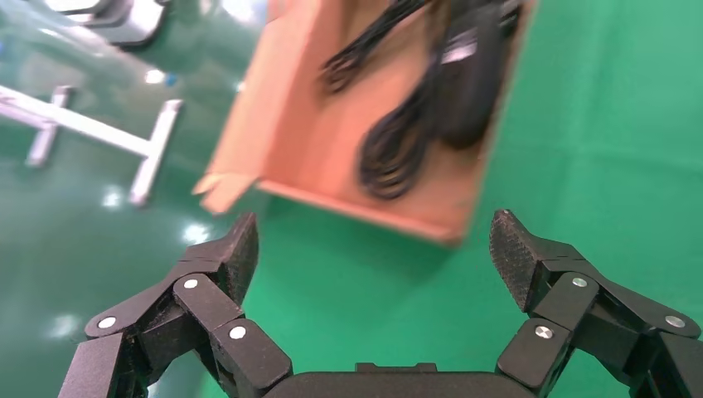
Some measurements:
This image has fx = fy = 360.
From this vantage point, how far off is the surface at (408, 140)?

12.1 in, roughly.

How far off is the surface at (68, 138) from whoever took this picture?

Somewhere near 63.4 in.

How far is the surface at (390, 208) from me, looking through this camera?

About 12.1 in from the camera.

